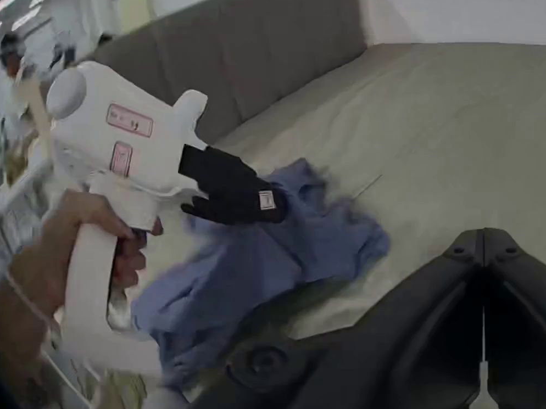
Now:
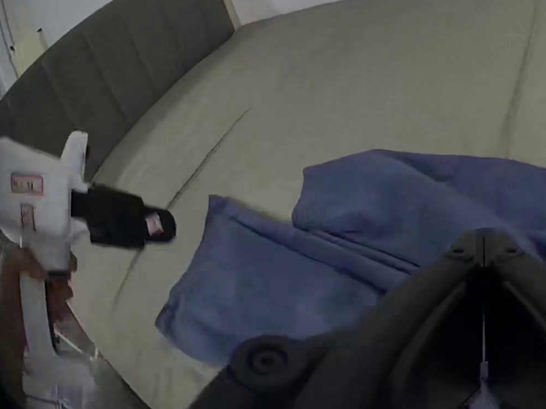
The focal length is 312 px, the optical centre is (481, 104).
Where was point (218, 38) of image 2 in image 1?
[351, 52]
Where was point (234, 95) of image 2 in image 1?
[386, 124]
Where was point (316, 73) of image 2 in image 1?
[489, 124]
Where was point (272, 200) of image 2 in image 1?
hidden
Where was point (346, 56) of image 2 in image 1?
[520, 111]
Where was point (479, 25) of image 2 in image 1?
out of view
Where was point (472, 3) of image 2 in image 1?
out of view
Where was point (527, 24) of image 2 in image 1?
out of view
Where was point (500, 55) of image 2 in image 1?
out of view
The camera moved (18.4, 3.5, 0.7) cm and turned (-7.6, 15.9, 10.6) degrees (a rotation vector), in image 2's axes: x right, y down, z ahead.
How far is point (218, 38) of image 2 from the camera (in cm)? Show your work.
Same point in image 1: (351, 52)
Lens distortion: too large to triangulate
Depth: about 90.0 cm
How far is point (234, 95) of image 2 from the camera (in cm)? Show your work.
Same point in image 1: (386, 124)
Lens distortion: too large to triangulate
Depth: about 54.8 cm
